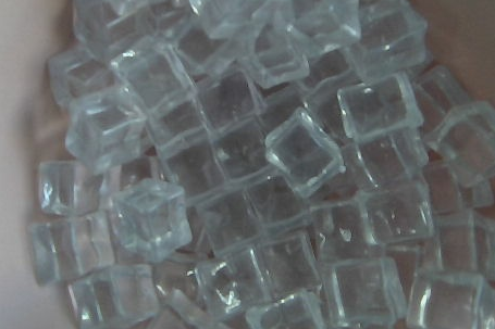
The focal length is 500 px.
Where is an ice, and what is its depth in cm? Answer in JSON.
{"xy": [152, 228], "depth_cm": 19.4}
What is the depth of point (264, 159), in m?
0.191
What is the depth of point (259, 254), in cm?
19.2
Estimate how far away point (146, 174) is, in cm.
19.9
